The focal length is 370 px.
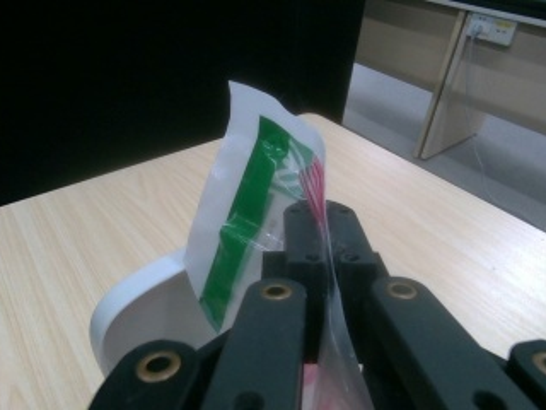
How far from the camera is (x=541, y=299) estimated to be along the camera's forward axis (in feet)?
1.19

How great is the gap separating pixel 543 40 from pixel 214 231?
5.537 ft

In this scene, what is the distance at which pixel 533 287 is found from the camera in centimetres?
37.6

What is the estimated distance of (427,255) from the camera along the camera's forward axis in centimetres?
40.3

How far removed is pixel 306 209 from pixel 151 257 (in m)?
0.30

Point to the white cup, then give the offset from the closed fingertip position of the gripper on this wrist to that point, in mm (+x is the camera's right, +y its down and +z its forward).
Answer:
(144,311), offset (-58, 30, 22)

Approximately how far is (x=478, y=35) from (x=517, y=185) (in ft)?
2.53

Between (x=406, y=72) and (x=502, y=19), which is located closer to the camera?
(x=502, y=19)

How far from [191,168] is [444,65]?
4.895ft

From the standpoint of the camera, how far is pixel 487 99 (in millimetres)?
1560

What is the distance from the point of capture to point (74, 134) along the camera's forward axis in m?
0.61

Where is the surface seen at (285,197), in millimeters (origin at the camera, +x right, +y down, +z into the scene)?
(4, -2, 119)

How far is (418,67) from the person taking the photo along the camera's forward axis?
66.68 inches

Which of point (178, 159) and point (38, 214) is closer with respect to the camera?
point (38, 214)

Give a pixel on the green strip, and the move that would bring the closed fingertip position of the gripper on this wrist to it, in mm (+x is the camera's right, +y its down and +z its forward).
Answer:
(248, 219), offset (-19, -4, 8)

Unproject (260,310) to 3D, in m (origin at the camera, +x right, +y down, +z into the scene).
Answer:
(-0.002, 0.019, 0.067)

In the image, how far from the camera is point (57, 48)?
54.0 centimetres

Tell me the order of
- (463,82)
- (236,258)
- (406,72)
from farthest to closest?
(406,72) → (463,82) → (236,258)

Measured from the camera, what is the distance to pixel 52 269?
357mm
